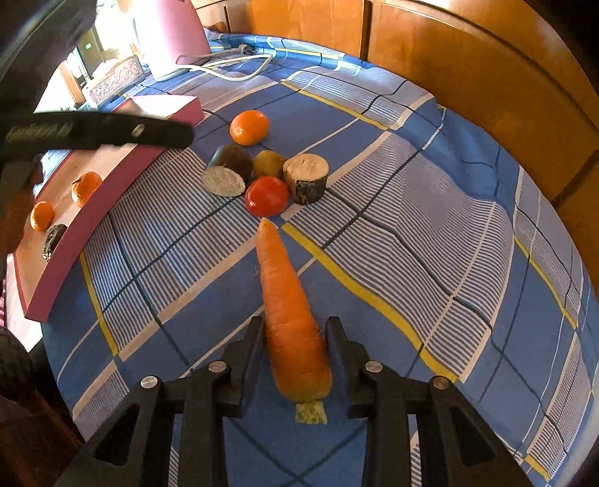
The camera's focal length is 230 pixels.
(1) If you slide a sheet of paper up over the printed photo from its bottom edge, which of the red tomato at (267, 195) or the carrot at (300, 367) gets hidden first?
[A] the red tomato
[B] the carrot
Solution: B
(2) A robot ignoring depth compares the image sizes of the carrot at (300, 367) and the red tomato at (267, 195). Would it underestimate or overestimate the true size of the red tomato at (267, 195) relative to the carrot at (300, 367)?
[A] overestimate
[B] underestimate
Solution: B
(3) In top-left-origin pixel coordinates, is the y of the red tomato at (267, 195) minus the y of the carrot at (300, 367) positive or negative?
[A] negative
[B] positive
Solution: A
